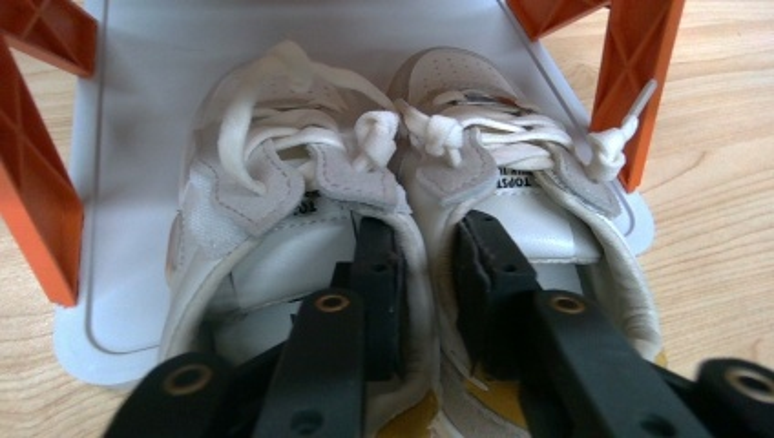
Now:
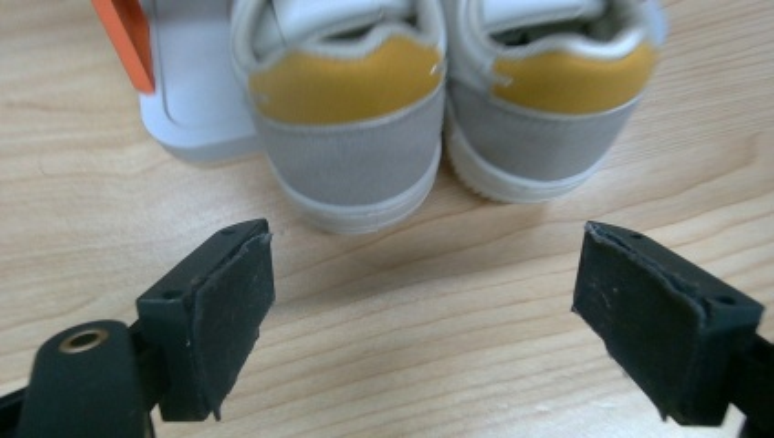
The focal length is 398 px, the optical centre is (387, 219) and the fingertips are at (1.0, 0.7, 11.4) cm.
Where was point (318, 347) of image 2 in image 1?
out of view
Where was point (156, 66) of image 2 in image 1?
[84, 266]
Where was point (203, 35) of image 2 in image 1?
[149, 221]
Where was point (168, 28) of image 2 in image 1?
[109, 214]
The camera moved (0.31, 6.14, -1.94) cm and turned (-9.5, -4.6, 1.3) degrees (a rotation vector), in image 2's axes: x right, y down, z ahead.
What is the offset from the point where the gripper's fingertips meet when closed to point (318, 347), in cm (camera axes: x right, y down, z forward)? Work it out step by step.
Same point in image 1: out of view, so can't triangulate
Estimated depth ~ 14.7 cm
Right of the camera = (x - centre x) * depth / focal length = (318 - 387) * 14.7 / 398 = -2.5 cm
Down from the camera = (y - centre y) * depth / focal length = (347 - 219) * 14.7 / 398 = 4.7 cm
Offset = (right, down, depth) - fingertips = (-2.5, 4.7, 14.7) - (1.0, 0.7, 11.4) = (-3.5, 4.0, 3.3) cm
Between the fingers? no
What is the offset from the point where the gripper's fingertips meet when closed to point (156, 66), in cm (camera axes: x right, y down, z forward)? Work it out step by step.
Same point in image 1: (84, 266)
Lens distortion: small
Corrected for the turn = (84, 266) rotated by (9.5, 4.6, -1.3) degrees = (134, 205)
Disparity in y = 205 - 66 = 139 px
Pixels from centre = 205 - 219 = -14 px
Depth = (focal length * move down - pixels from centre * move ahead) / disparity = (398 * 6.14 - (-14) * (-1.94)) / 139 = (2443.72 - 27.16) / 139 = 2416.56 / 139 = 17.4 cm
Right of the camera ~ -10.3 cm
Down from the camera ~ -6.7 cm
Offset = (right, down, depth) - fingertips = (-10.3, -6.7, 17.4) - (1.0, 0.7, 11.4) = (-11.3, -7.4, 6.0) cm
Between the fingers? no
